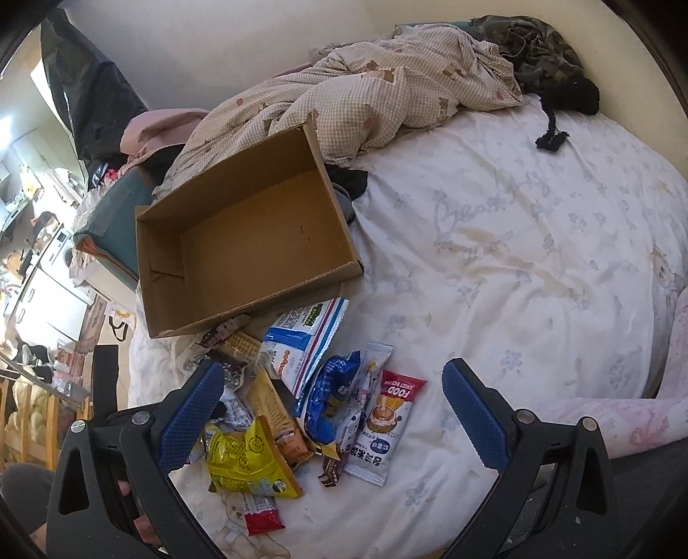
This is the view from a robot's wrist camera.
How much distance separates the camera from the crumpled checked blanket at (387, 86)? (Unit: cm) Use a full sentence. Don't guess: give "unknown" if it isn't shown. -> By my estimate, the crumpled checked blanket at (387, 86) is 37.8 cm from the camera.
Tell me the distance between the camera and the empty cardboard box at (249, 241). (Unit: cm) Use a full sentence. Don't guess: give "unknown" if it isn't shown. -> Measured from the camera, the empty cardboard box at (249, 241) is 37.3 cm away.
Can you see the yellow bag? -> yes
